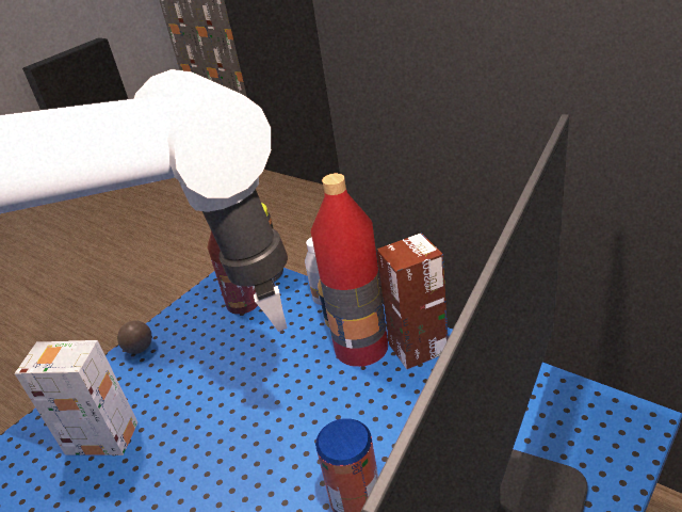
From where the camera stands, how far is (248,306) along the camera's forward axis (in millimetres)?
1137

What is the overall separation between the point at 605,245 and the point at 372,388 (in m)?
0.556

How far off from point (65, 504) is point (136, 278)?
161.5cm

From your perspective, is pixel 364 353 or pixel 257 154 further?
pixel 364 353

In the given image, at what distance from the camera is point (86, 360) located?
2.751ft

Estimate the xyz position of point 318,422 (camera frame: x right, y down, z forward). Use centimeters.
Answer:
(-3.3, 24.1, 91.7)

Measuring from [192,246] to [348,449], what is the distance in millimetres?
1928

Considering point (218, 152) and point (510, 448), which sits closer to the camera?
point (218, 152)

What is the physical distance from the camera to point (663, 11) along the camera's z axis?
925mm

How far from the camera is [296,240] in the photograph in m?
2.469

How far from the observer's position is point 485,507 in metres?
0.626

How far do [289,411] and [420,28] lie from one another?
0.732m

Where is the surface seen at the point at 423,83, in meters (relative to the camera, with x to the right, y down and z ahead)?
(0.162, -0.337, 1.246)

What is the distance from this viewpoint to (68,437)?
90.6 centimetres

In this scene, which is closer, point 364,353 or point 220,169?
point 220,169

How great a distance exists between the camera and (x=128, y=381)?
104.2 cm

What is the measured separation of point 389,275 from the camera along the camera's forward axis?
2.949ft

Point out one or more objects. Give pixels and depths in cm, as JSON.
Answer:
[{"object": "ball", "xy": [134, 337], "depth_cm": 105.9}, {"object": "box", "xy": [78, 397], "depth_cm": 84.9}, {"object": "can", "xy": [346, 463], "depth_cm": 71.3}, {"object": "bottle", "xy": [350, 276], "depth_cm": 89.2}]
